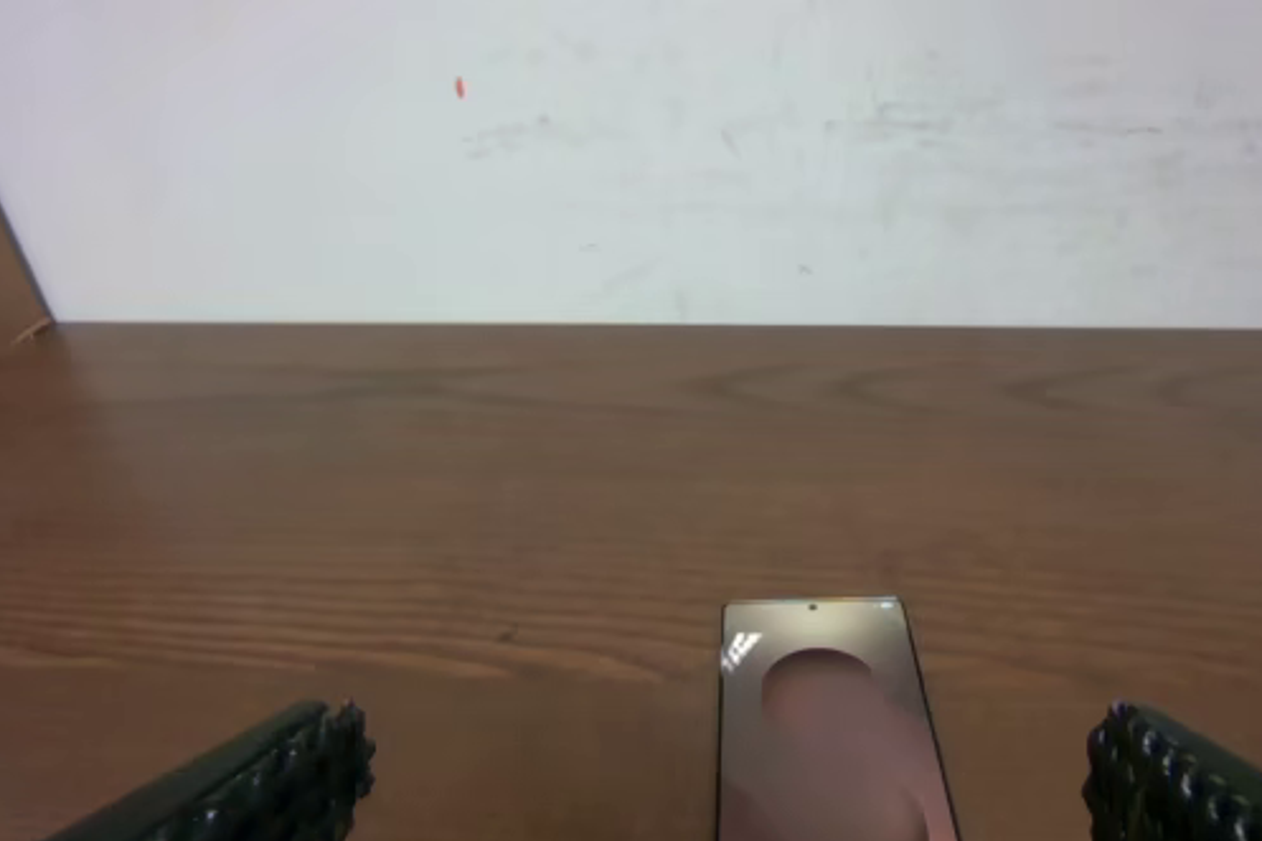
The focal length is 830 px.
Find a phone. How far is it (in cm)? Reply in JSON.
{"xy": [836, 829], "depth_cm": 26.5}
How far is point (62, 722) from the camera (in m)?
0.305
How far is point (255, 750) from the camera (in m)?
0.078
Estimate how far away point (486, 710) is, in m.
0.310
